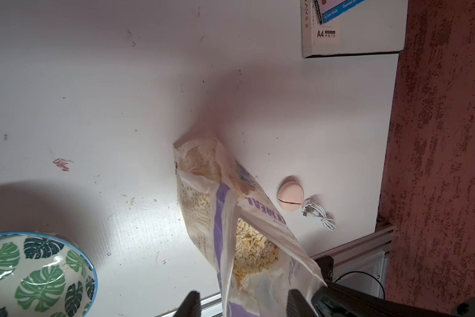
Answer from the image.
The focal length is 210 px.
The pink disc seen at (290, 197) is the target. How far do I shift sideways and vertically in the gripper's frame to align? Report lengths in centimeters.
The alignment correction needed for the pink disc seen at (290, 197) in gripper coordinates is 8.0 cm to the right and 9.3 cm down.
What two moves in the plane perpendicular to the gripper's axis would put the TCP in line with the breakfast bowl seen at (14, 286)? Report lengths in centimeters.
Shift 25.4 cm to the left and 11.2 cm down.
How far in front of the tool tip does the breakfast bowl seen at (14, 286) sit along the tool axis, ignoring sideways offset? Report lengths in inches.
Looks like 3.7 in.
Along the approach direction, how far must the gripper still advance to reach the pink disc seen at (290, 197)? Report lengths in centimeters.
24.2 cm forward.
